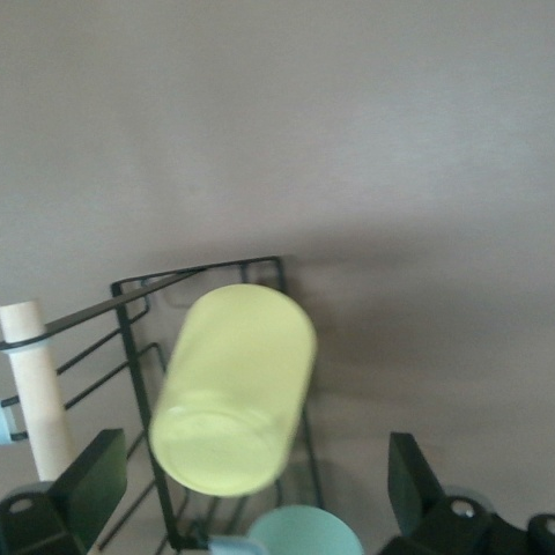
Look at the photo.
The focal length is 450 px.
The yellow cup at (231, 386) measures 6.6 centimetres across.
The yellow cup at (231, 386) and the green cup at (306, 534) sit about 11.6 centimetres from each other.
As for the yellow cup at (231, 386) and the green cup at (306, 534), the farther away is the green cup.
